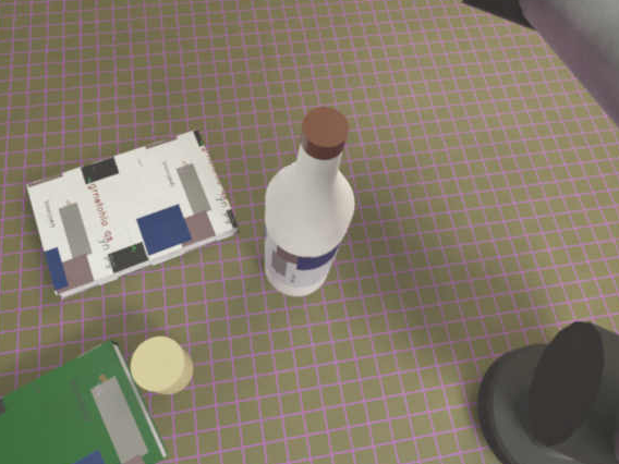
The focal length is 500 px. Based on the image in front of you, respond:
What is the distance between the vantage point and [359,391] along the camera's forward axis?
1.803 feet

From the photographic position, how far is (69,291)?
548 millimetres

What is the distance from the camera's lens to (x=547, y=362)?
1.517ft

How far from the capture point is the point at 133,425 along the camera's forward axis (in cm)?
49.0

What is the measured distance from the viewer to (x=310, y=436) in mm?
530

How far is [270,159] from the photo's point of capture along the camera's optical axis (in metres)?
0.64

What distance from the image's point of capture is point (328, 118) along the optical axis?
31.6 centimetres

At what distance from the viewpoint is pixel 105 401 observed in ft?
1.63

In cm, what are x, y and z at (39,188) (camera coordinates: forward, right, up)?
(57.9, -31.7, 5.1)

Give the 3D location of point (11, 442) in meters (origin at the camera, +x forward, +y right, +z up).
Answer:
(0.476, -0.283, -0.200)

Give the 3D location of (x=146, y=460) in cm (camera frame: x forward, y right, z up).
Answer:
(48.1, -15.6, -21.8)

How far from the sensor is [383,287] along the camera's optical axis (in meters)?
0.59

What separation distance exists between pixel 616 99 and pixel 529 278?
0.34 meters
